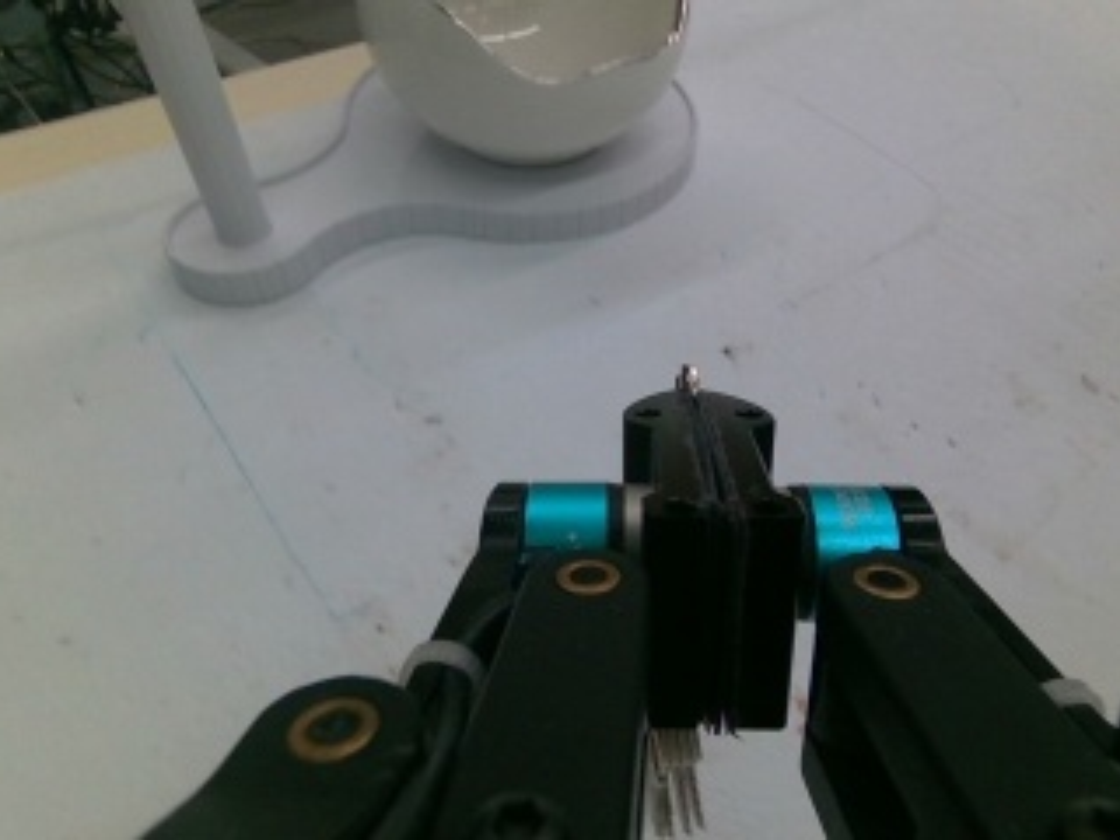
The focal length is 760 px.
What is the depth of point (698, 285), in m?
0.321
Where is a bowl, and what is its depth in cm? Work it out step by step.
Location: (530, 78)
Opposite edges: (386, 82), (670, 82)
Span in pixels = 670 - 386 = 284 px
Real span: about 11.4 cm
Depth = focal length * real span / span in pixels = 760 * 11.4 / 284 = 30.5 cm
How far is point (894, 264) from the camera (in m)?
0.340
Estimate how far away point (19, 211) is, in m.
0.315
